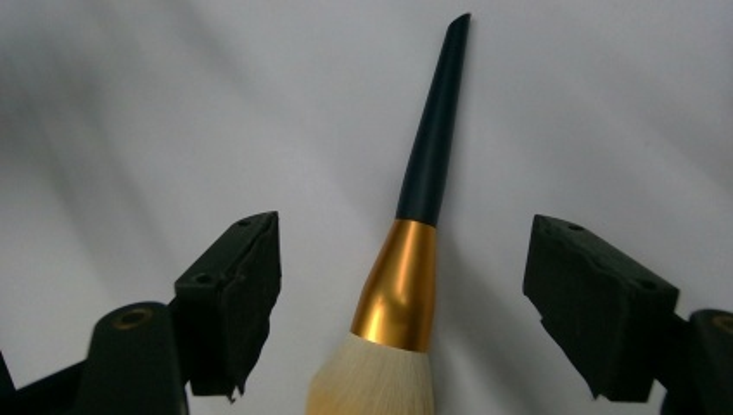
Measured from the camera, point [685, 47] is 0.150 metres away.
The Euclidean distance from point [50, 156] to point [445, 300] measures 0.241 metres.
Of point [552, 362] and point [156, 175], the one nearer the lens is point [552, 362].
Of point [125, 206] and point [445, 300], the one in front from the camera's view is point [445, 300].
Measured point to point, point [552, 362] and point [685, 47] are 0.136 metres apart.
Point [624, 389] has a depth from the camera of 0.072 metres.
